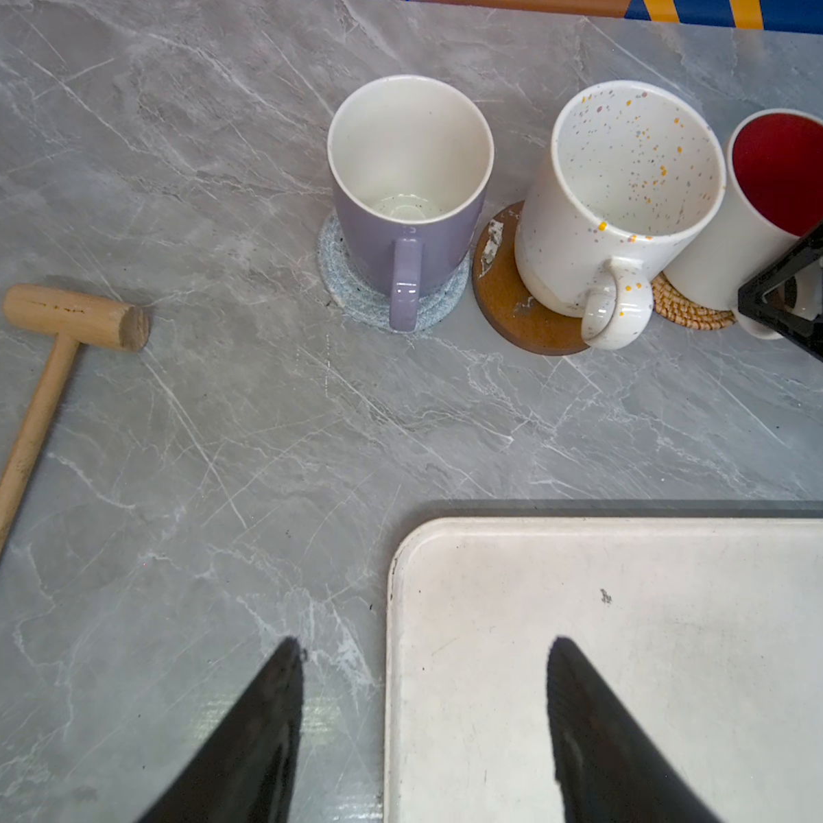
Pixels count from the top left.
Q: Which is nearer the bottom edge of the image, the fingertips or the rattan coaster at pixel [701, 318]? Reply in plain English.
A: The fingertips are nearer the bottom of the image than the rattan coaster at pixel [701, 318].
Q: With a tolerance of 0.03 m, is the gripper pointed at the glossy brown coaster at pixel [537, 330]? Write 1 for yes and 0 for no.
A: 0
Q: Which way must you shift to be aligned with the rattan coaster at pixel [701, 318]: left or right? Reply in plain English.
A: Hmm, right.
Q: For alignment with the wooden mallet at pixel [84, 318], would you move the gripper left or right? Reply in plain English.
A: It's left for the wooden mallet at pixel [84, 318].
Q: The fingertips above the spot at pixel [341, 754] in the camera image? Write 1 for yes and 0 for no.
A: 1.
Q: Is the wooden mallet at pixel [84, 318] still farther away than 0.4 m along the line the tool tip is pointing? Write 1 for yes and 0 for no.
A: 0
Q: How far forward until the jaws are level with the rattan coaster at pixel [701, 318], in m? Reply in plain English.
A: About 0.251 m along the axis.
